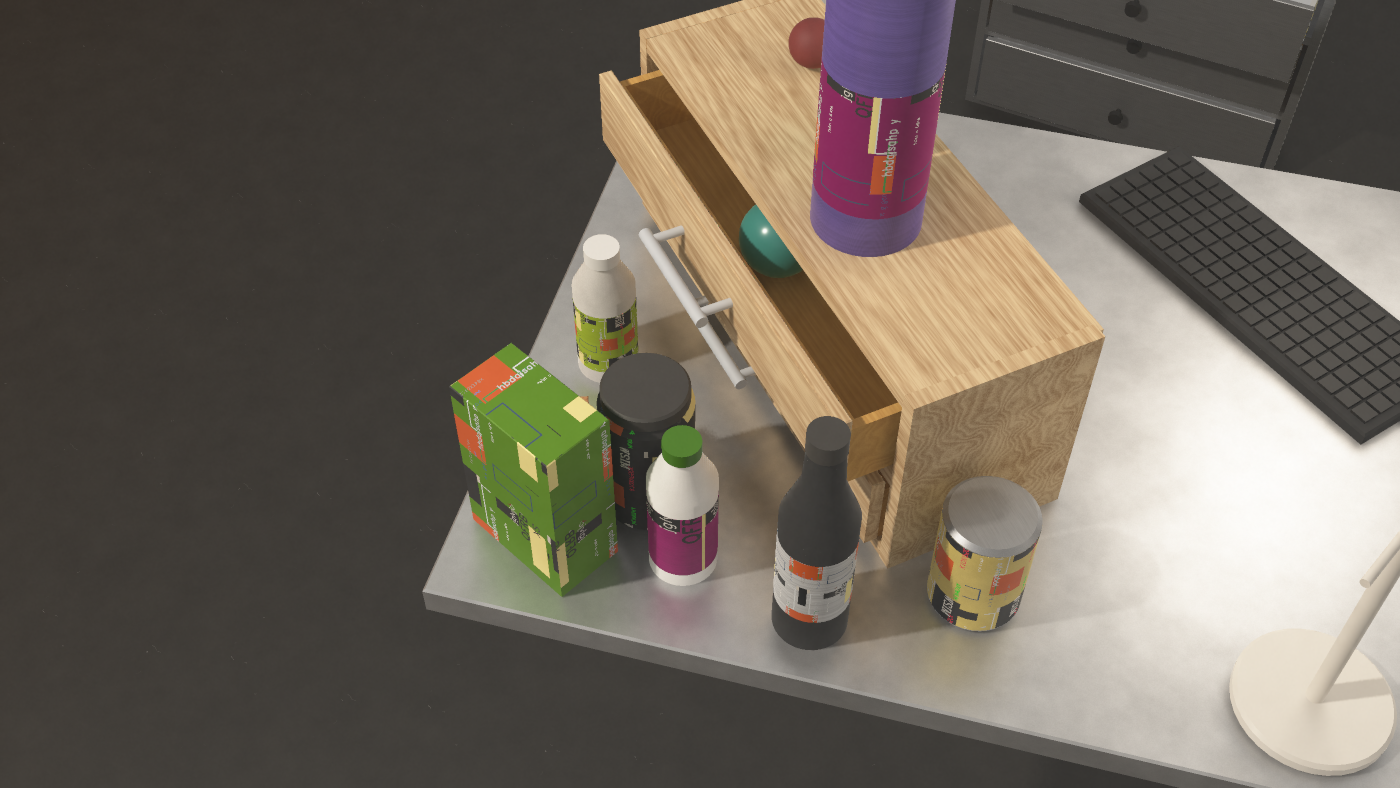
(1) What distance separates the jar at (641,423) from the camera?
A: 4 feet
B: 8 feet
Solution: A
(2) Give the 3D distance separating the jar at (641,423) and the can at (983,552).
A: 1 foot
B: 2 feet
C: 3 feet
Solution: A
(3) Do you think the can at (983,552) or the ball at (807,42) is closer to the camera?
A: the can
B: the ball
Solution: A
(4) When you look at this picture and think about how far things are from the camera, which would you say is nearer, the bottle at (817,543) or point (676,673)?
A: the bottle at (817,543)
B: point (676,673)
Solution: A
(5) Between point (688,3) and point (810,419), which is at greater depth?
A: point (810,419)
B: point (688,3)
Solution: B
